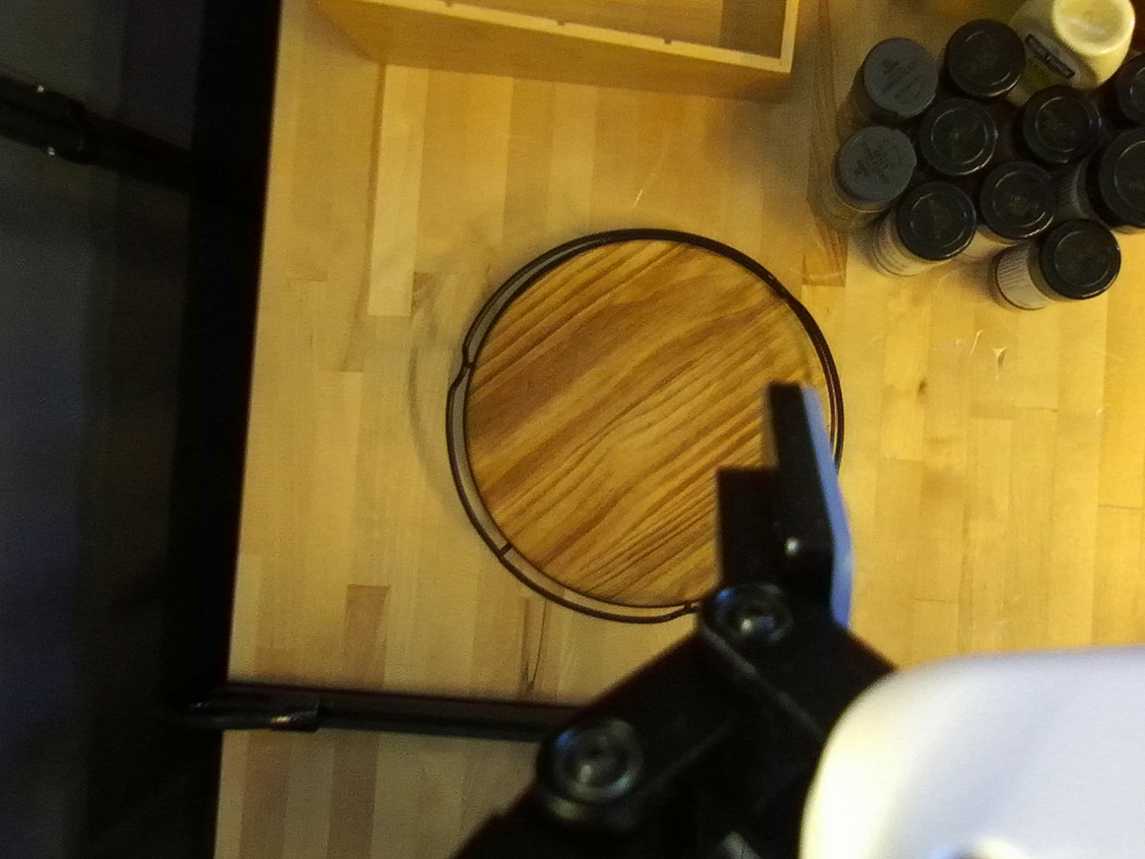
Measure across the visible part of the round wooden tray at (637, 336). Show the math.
Actual size ≈ 24.5 cm
Edge pixels: (497, 555), (762, 267)
Apparent size = √((762 − 497)² + (555 − 267)²) = 391 px
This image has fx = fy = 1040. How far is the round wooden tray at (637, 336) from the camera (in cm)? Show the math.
Distance from the camera = focal length × actual size / apparent size = 1040 × 24.5 / 391 = 65.2 cm
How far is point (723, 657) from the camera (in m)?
0.101
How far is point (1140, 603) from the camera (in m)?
0.665
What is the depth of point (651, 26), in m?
0.671
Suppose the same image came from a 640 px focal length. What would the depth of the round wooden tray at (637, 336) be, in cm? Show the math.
Distance from the camera = focal length × actual size / apparent size = 640 × 24.5 / 391 = 40.1 cm
